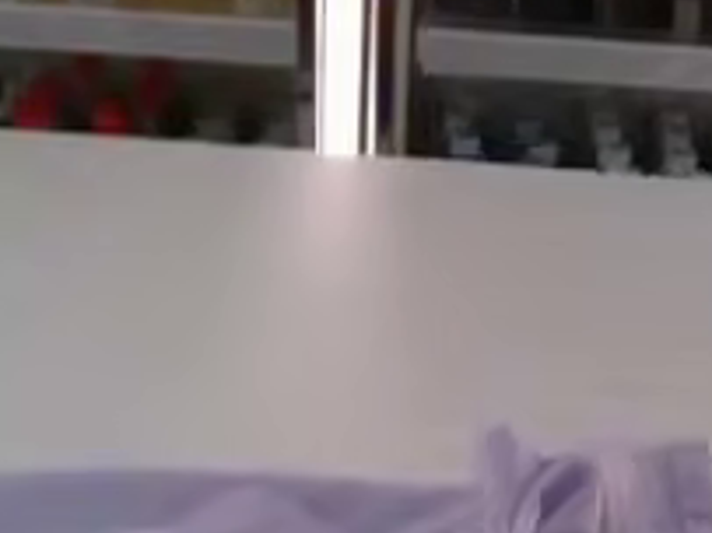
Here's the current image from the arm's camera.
The point at <36, 78> to the point at <433, 250>, how far? In mm, please. Leave out the unit. -> 913
i need the depth for the point at <608, 475>
In mm, please. Leave out the unit. -> 309
What is the depth value of the point at <36, 78>? In mm, please. Leave out the unit. -> 1272
Is the point at <699, 64> farther from the camera than the point at <89, 345>, or is it the other way around? -> point at <699, 64>
Q: distance between the point at <380, 103> and the point at <699, 64>? In mm, please. Leave out the unit. -> 284
From this vantage point, how far off is the point at <29, 331>? In mm, please. Leave out the unit. -> 389
